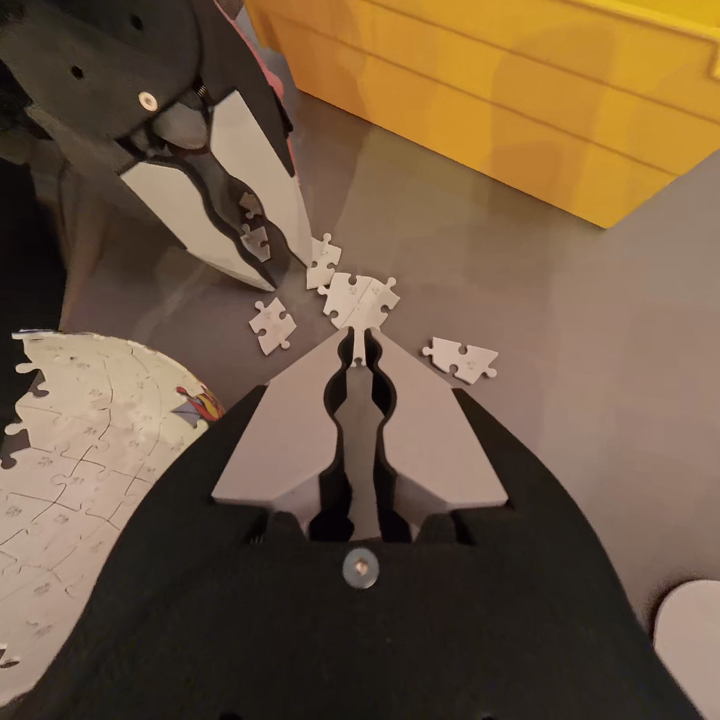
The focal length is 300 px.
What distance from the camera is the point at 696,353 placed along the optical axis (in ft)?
0.582

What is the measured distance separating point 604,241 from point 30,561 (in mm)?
371

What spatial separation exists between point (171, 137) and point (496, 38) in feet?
0.542

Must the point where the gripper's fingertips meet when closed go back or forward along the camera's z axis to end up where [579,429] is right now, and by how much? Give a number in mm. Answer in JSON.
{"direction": "forward", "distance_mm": 22}

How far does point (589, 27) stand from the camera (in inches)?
4.76

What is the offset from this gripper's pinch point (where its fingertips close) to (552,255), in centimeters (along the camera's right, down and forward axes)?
(12.6, -5.4, 4.6)

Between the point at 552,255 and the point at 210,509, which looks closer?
the point at 210,509

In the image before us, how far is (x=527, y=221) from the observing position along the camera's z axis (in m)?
0.206

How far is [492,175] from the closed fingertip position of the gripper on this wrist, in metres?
0.161

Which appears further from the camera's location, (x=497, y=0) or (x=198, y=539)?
(x=497, y=0)

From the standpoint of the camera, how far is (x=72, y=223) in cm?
25.0

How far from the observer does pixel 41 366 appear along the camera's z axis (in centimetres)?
14.8

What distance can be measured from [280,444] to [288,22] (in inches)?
10.67

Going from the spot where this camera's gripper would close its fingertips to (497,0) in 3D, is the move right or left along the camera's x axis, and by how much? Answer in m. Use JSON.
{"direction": "right", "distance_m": 0.059}

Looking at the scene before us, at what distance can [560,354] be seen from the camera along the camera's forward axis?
18.5cm

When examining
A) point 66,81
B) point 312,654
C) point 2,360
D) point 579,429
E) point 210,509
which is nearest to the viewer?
point 312,654

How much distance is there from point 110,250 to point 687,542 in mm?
413

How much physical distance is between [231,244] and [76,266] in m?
0.163

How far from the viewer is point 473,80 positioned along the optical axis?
0.541 ft

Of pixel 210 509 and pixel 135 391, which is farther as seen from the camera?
pixel 135 391

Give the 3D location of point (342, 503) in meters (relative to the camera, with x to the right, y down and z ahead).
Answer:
(-0.010, 0.085, 0.178)

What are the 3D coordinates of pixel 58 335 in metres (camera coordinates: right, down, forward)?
(-0.121, -0.010, 0.122)

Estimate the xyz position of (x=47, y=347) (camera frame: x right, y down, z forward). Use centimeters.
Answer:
(-14.1, -0.6, 13.6)

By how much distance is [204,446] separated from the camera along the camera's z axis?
75 mm

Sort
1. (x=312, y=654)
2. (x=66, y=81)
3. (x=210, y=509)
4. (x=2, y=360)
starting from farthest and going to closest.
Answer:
(x=2, y=360) → (x=66, y=81) → (x=210, y=509) → (x=312, y=654)

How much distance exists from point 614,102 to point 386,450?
0.188 metres

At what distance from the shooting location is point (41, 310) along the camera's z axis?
21.9 centimetres
